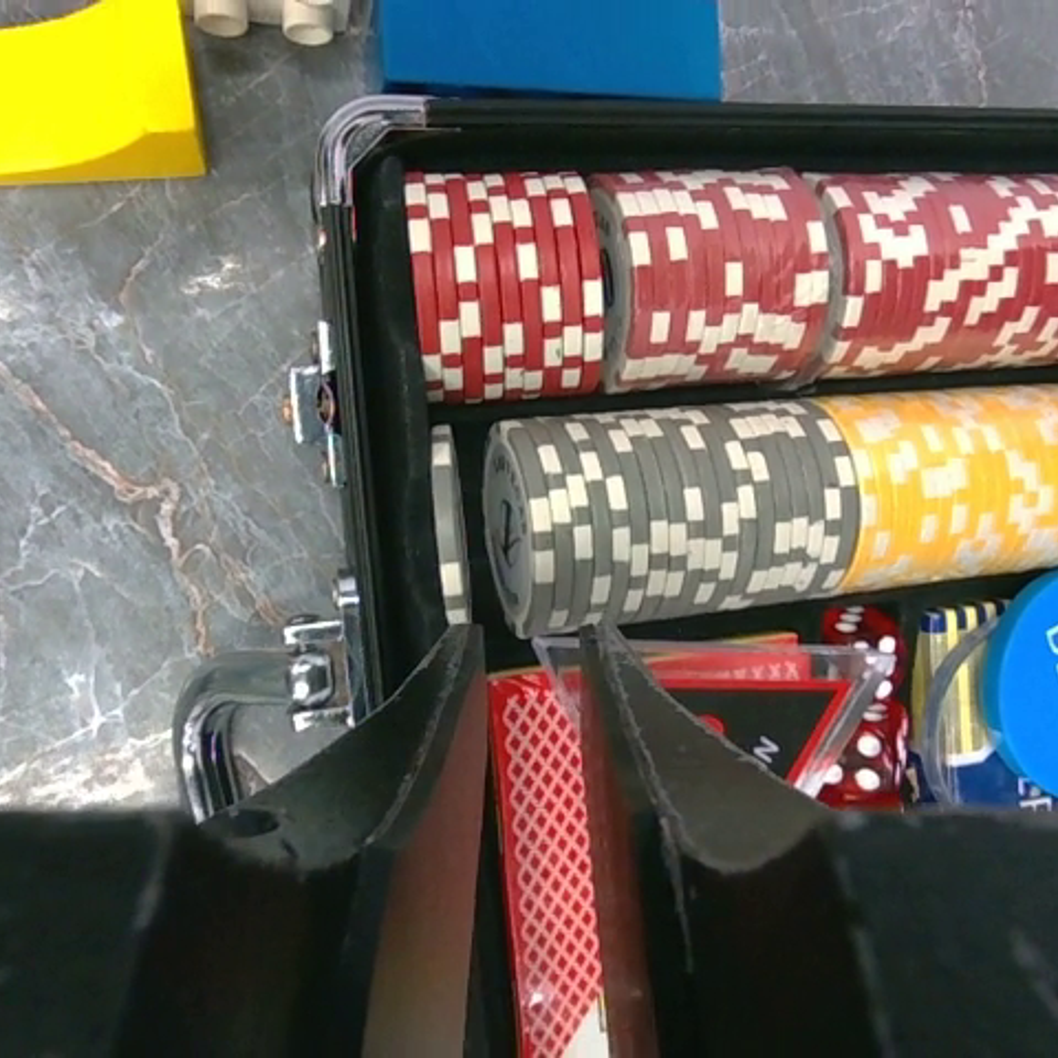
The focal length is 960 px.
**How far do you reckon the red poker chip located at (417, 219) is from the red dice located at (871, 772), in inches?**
Around 5.5 inches

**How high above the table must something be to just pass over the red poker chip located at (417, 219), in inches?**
Around 1.9 inches

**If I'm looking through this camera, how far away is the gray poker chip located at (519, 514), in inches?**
Around 6.3 inches

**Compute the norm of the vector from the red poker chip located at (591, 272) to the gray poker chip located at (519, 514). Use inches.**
Around 1.6 inches

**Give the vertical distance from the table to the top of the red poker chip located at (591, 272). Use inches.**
Around 1.9 inches

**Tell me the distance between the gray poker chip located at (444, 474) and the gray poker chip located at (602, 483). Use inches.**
Around 1.0 inches

